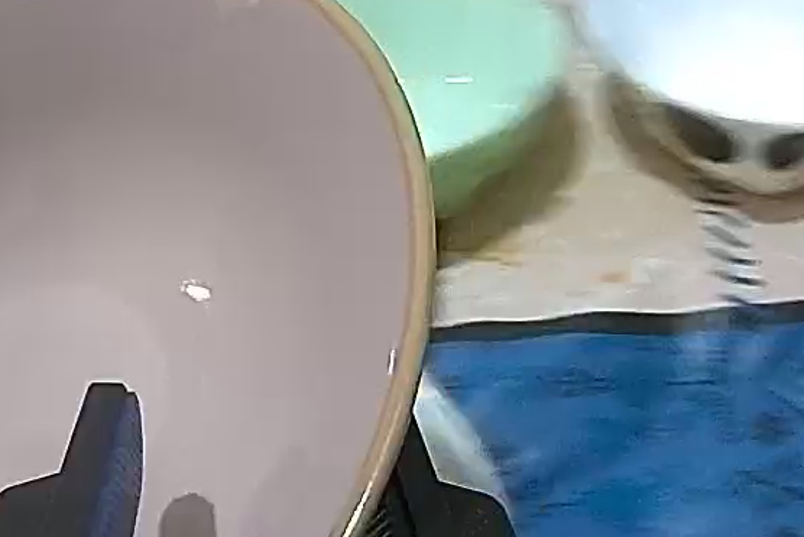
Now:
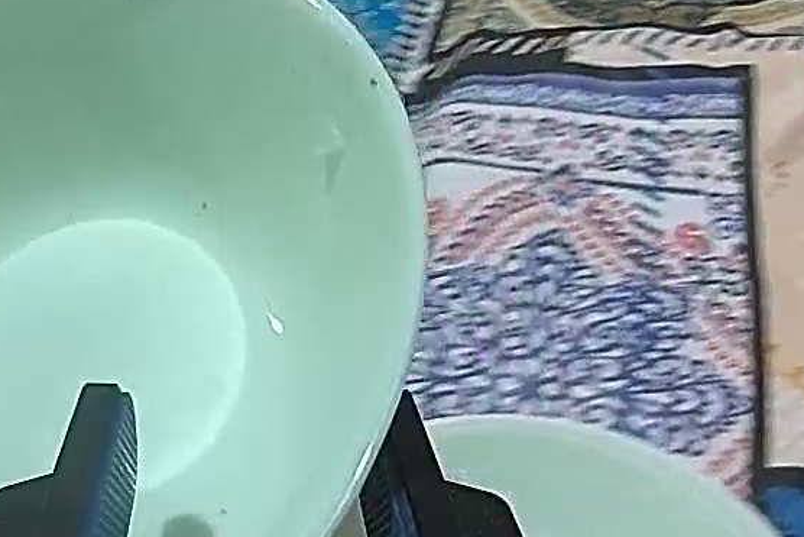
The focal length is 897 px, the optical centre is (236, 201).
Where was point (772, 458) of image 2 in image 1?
[442, 319]
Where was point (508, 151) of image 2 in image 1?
hidden
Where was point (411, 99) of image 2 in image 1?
hidden
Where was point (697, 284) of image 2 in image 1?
hidden
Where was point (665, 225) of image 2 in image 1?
hidden
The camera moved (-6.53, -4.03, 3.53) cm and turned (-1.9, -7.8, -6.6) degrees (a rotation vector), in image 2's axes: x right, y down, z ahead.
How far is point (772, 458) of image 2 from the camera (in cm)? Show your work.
Match in image 1: (442, 319)
Lens distortion: too large to triangulate
Estimated depth ≈ 22.3 cm
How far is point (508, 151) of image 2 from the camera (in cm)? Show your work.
Match in image 1: hidden, so can't triangulate
Estimated depth ≈ 35.6 cm
